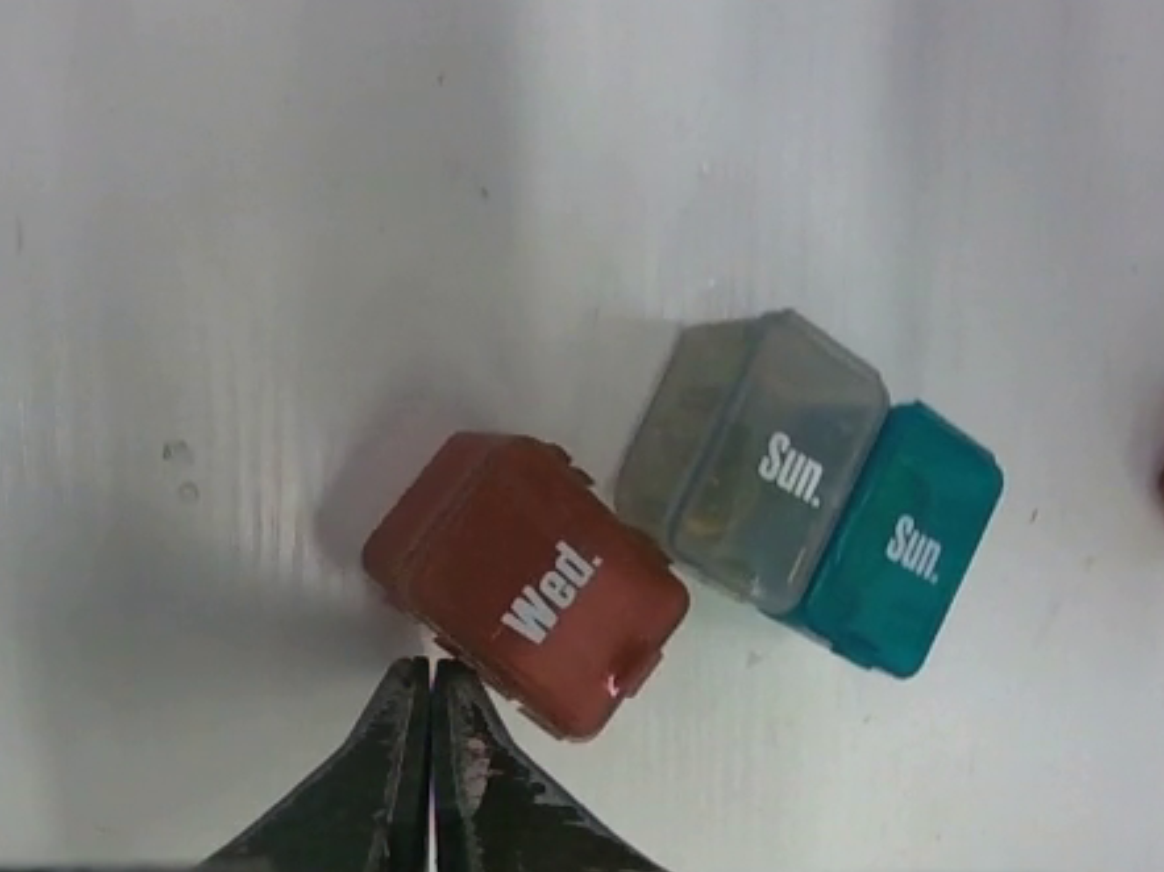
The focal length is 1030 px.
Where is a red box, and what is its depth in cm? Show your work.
Location: (501, 551)
Edge pixels: (416, 479), (652, 669)
Apparent size = sqrt((652 - 416)^2 + (669 - 479)^2) = 303 px
Real size ≈ 4.2 cm
Distance = focal length * real size / apparent size = 1030 * 4.2 / 303 = 14.3 cm
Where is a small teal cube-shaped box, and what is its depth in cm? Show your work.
Location: (878, 601)
Edge pixels: (846, 658), (960, 432)
Apparent size = sqrt((960 - 846)^2 + (658 - 432)^2) = 253 px
Real size ≈ 4.0 cm
Distance = focal length * real size / apparent size = 1030 * 4.0 / 253 = 16.3 cm
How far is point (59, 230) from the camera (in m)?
0.127
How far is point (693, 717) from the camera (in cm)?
17.7
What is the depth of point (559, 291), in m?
0.154
